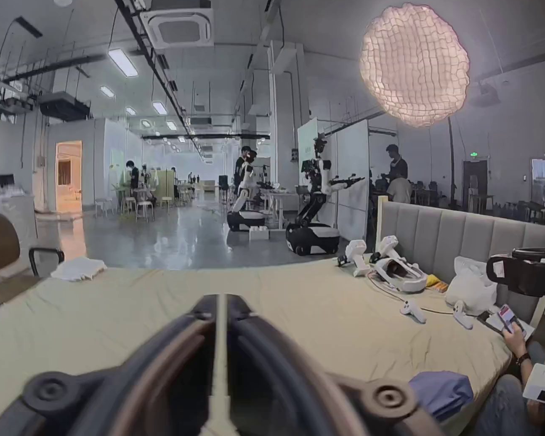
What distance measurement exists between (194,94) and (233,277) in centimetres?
811.3

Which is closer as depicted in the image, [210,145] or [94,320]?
[94,320]

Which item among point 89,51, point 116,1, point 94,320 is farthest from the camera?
point 89,51

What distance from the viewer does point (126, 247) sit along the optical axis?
316.1 centimetres

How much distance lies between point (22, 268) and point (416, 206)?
11.386 ft

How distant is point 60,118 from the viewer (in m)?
4.66

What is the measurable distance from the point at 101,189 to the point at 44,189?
207.0 centimetres

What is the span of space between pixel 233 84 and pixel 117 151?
467.0 cm

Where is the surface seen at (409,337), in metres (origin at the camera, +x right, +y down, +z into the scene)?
(0.472, 0.398, 0.667)

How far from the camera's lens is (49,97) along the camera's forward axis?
12.206 feet

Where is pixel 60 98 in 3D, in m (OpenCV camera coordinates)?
(-5.313, -3.063, 3.866)

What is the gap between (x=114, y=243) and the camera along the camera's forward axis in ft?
10.68

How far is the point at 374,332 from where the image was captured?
723 mm

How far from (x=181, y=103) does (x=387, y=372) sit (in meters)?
8.79

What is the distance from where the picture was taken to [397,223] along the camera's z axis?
4.513 feet

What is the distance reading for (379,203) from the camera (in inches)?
61.18

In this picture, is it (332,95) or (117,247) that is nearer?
(117,247)

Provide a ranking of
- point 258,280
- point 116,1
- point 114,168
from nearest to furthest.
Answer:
point 258,280, point 116,1, point 114,168

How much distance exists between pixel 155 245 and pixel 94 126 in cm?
492.3

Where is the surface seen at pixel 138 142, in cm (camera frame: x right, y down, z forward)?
(-436.7, -248.0, 673.4)

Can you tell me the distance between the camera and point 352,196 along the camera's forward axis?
11.590 feet

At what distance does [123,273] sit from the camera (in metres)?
1.05

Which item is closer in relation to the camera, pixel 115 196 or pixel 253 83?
pixel 115 196
